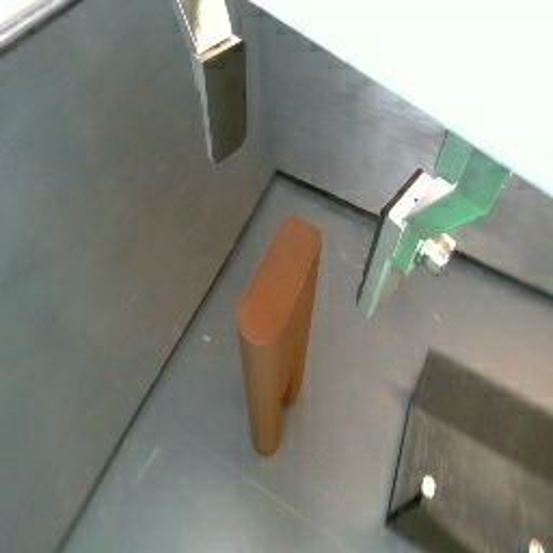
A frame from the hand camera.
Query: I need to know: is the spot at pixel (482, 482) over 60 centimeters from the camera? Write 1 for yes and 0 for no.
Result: 0
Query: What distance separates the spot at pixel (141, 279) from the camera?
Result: 29.7 centimeters
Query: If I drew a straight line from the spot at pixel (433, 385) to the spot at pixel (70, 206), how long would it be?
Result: 31.3 centimeters
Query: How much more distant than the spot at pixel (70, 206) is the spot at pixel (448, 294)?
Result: 8.7 centimeters
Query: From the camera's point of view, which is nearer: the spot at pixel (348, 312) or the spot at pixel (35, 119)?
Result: the spot at pixel (35, 119)
